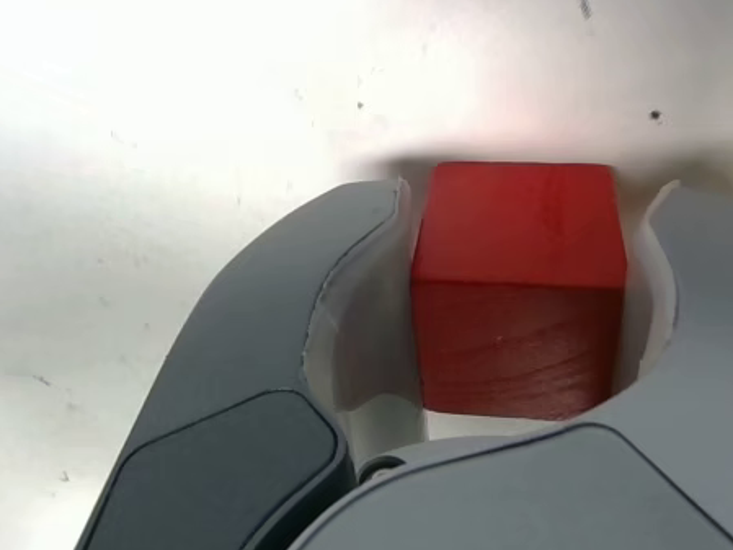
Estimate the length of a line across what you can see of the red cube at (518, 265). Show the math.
Physical size ≈ 5.4 cm
Opposite edges: (515, 414), (521, 163)
Size in pixels = sqrt((521 - 515)^2 + (414 - 163)^2) = 251 px
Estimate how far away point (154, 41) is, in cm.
14.1
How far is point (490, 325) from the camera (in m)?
0.121
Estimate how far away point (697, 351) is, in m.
0.069
